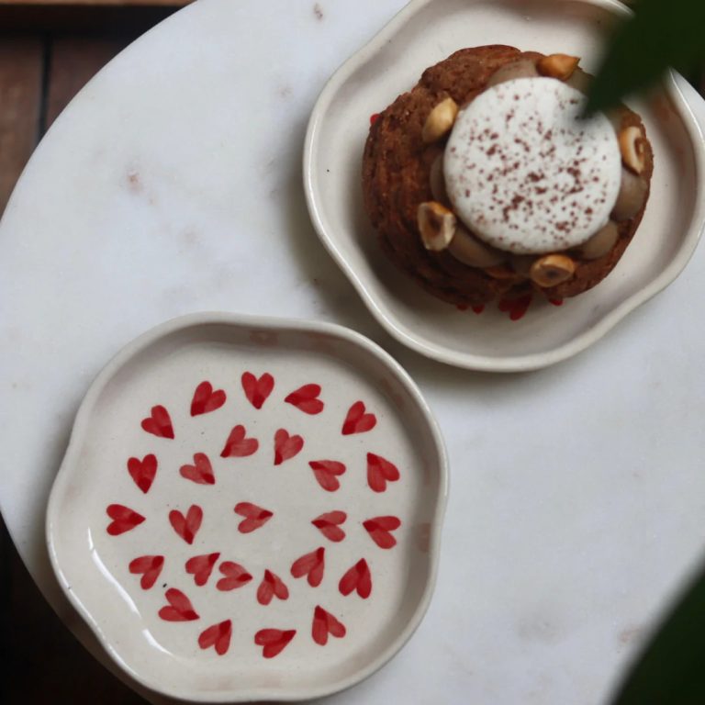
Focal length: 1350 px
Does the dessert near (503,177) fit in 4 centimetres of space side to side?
No
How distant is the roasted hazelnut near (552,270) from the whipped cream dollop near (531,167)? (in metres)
0.029 metres
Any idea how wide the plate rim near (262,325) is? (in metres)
0.118 metres
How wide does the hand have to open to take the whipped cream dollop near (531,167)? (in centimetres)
4.8 centimetres
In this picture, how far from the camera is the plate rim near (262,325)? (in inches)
15.5 inches
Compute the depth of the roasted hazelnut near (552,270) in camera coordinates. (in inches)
14.7 inches
